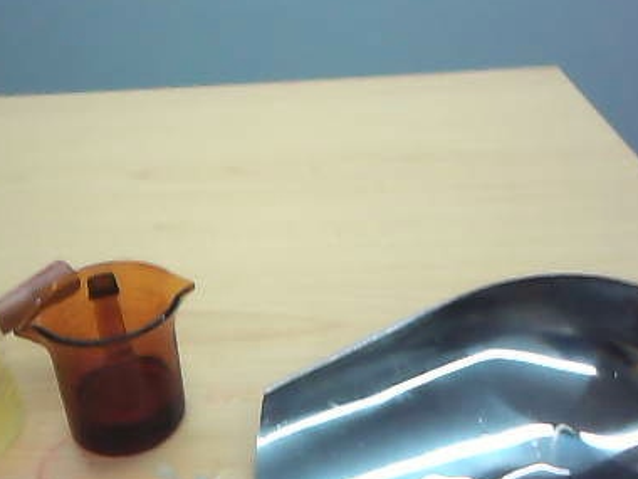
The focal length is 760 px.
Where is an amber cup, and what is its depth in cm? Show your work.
Position in the image: (115, 357)
Edges: (57, 262), (180, 422)
Apparent span = sqrt((180 - 57)^2 + (422 - 262)^2) = 202 px
True span: about 8.5 cm
Depth = focal length * true span / apparent span = 760 * 8.5 / 202 = 32.0 cm
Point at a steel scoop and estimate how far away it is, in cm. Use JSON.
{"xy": [517, 426], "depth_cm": 28.7}
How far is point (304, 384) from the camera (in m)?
0.303
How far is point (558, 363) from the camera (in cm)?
29.7
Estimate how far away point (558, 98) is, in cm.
62.4
